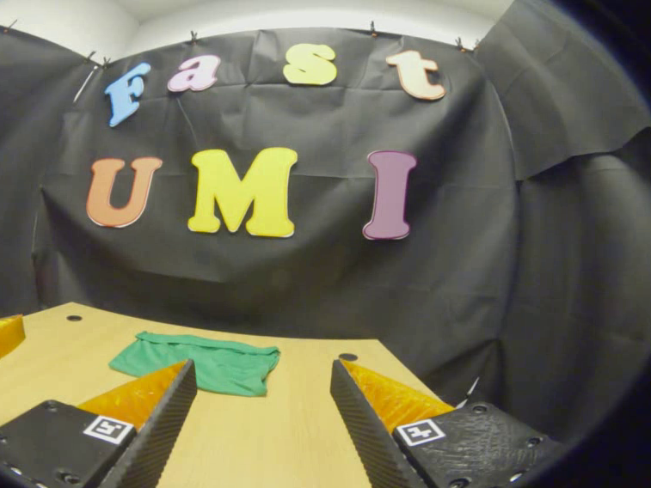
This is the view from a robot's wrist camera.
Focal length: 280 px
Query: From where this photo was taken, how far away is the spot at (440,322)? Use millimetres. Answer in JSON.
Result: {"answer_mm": 769}
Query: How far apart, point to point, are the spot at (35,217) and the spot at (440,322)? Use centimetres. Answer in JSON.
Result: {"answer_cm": 155.5}
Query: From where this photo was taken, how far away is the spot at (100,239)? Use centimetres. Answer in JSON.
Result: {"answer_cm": 72.5}
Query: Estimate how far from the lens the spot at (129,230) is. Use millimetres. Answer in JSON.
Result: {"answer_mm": 754}
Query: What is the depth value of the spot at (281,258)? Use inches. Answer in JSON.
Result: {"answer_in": 31.8}
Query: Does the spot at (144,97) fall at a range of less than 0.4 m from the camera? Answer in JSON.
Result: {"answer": false}
